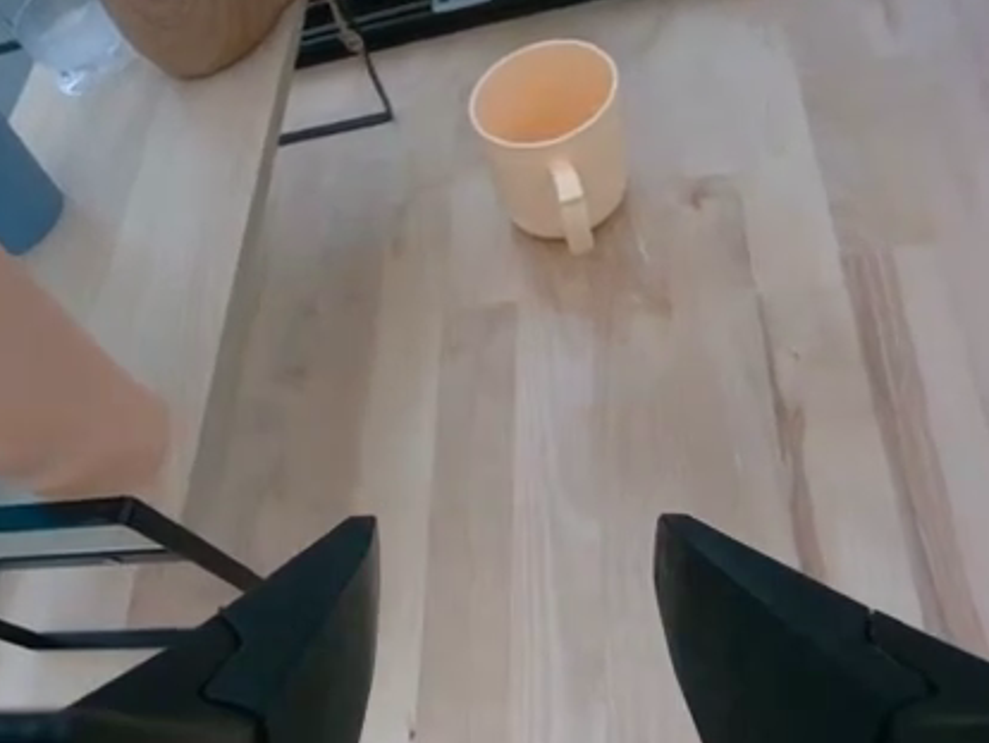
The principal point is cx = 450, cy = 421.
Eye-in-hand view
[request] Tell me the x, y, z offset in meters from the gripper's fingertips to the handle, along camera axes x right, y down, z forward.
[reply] 0.054, -0.146, 0.308
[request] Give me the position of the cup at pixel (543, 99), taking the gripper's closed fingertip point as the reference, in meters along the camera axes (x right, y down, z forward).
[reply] 0.048, -0.219, 0.370
